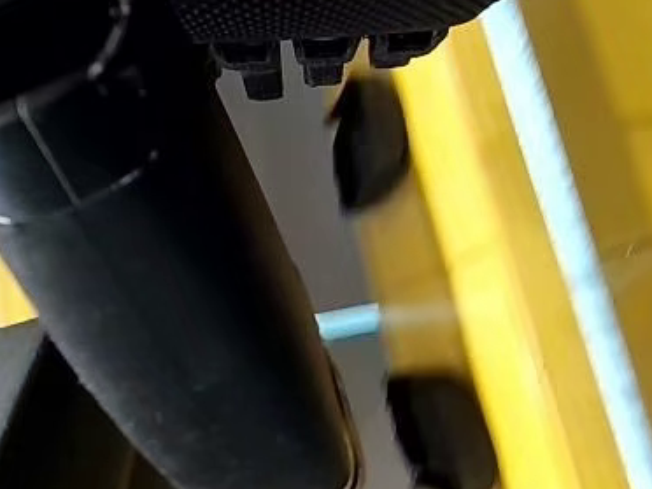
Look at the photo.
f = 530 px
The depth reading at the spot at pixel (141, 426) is 7 cm.
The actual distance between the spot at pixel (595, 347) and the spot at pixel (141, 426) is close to 18 cm.
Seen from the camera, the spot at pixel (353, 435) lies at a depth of 10 cm.
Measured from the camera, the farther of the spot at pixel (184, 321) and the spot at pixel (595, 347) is the spot at pixel (595, 347).
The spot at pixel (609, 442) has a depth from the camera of 20 cm.
